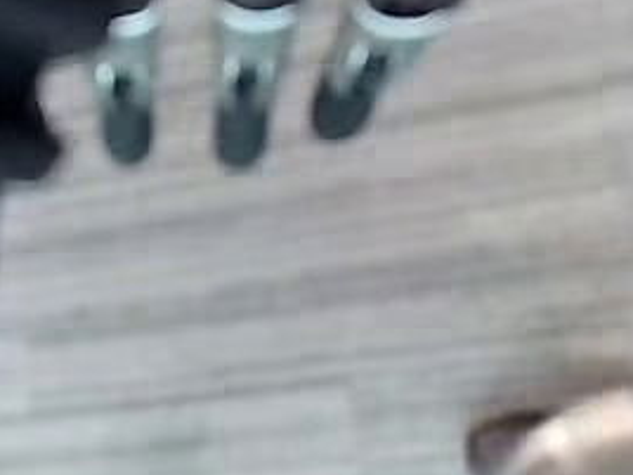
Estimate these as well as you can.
The z-distance from the camera to point (197, 322) is 575 mm.
The z-distance from the camera to point (480, 334) is 562 mm.
The z-distance from the camera to point (579, 346) is 556 mm.
The z-distance from the camera to point (563, 284) is 570 mm.
The z-distance from the camera to point (128, 128) is 148 mm.
The z-distance from the camera to point (279, 50) is 135 mm.
Point (258, 93) lies at roughly 147 mm from the camera.
